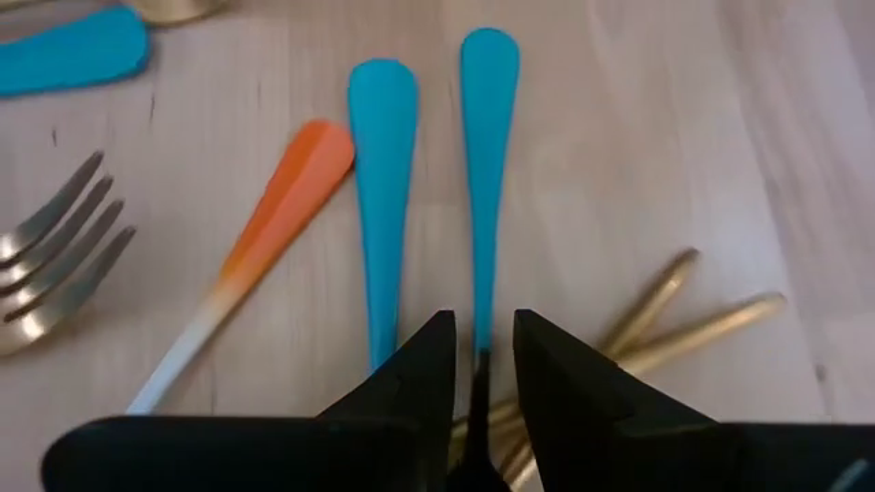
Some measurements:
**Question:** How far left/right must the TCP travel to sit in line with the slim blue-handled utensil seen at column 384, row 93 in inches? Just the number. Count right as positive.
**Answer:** -1.0

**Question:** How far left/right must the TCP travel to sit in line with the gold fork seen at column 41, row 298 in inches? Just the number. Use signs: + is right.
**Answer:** -4.0

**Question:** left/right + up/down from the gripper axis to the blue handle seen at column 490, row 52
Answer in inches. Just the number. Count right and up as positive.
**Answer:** [0.2, 2.6]

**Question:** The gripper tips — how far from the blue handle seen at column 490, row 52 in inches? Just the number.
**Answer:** 3.2

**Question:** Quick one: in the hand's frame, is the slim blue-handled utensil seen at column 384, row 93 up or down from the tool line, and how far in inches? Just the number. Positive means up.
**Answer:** 2.1

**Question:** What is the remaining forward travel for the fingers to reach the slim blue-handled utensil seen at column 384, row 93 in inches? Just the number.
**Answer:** 1.4

